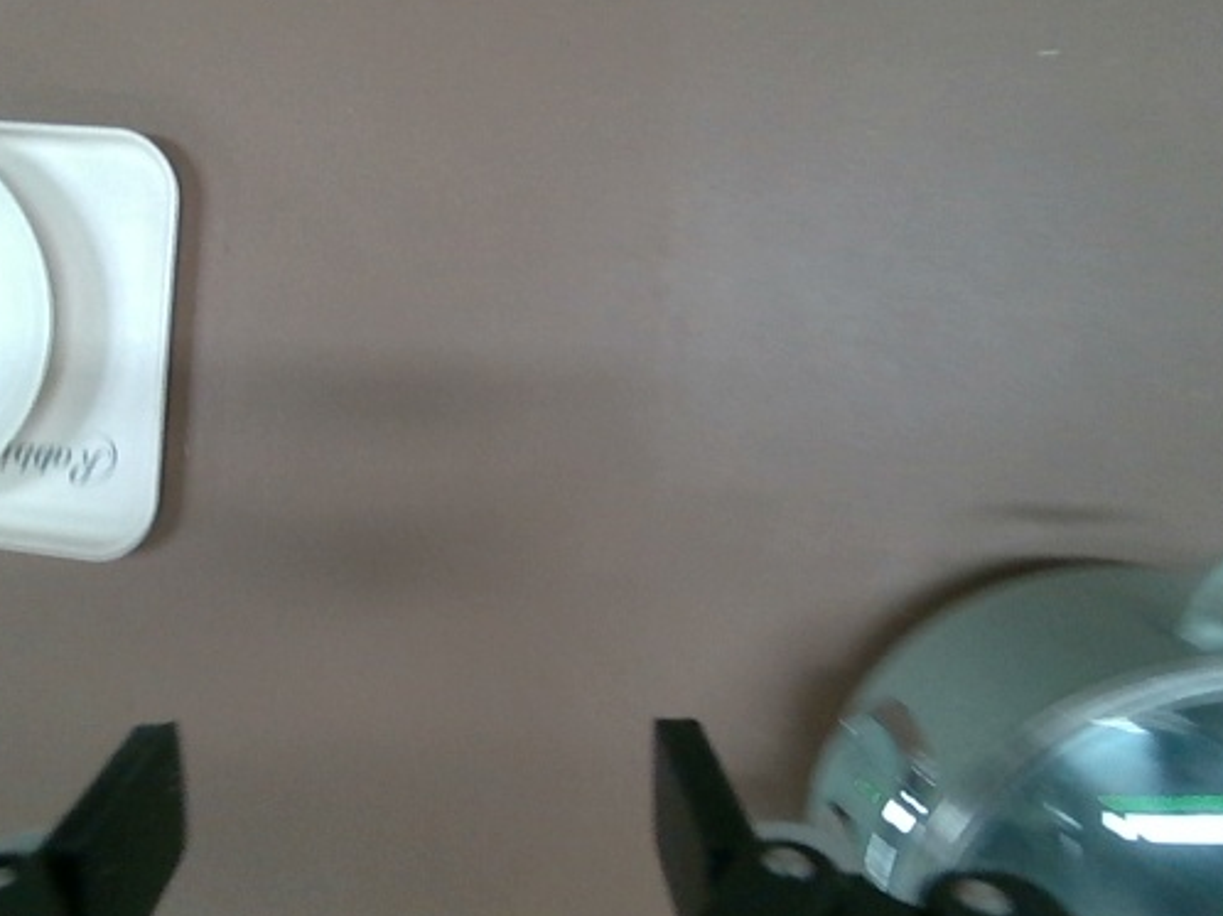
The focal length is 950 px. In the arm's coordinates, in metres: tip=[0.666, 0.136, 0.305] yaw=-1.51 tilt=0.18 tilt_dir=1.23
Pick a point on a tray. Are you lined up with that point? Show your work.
Tray: at (111, 327)
Going straight down, the gripper lands at: (558, 496)
Error right in the picture ≈ -0.229 m
Error up in the picture ≈ 0.087 m
Picture right, in the arm's axes = (cos(yaw), sin(yaw)) = (cos(-1.51), sin(-1.51)) = (0.061, -0.998)
Picture up, in the arm's axes = (-sin(yaw), cos(yaw)) = (0.998, 0.061)
Move = error right · picture right + error up · picture up = -0.229 · (0.061, -0.998) + 0.087 · (0.998, 0.061) = (0.073, 0.234) m
Goal = tip + move = (0.666, 0.136) + (0.073, 0.234) = (0.739, 0.370) m
Distance to move = √(0.073² + 0.234²) = 0.245 m
Lined up (within 0.02 m)? 0.245 ≥ 0.02, so no
